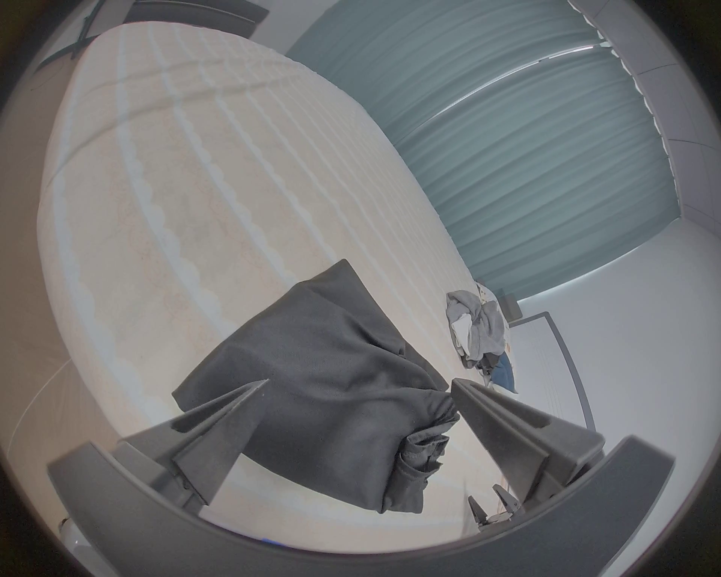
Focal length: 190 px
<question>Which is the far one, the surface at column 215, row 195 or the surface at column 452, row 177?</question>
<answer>surface at column 452, row 177</answer>
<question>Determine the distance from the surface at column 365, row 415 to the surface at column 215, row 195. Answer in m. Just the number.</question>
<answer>0.260</answer>
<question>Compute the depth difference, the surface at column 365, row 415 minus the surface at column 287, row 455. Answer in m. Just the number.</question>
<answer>0.060</answer>
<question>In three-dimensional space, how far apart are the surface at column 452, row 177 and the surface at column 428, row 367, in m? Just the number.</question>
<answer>1.525</answer>
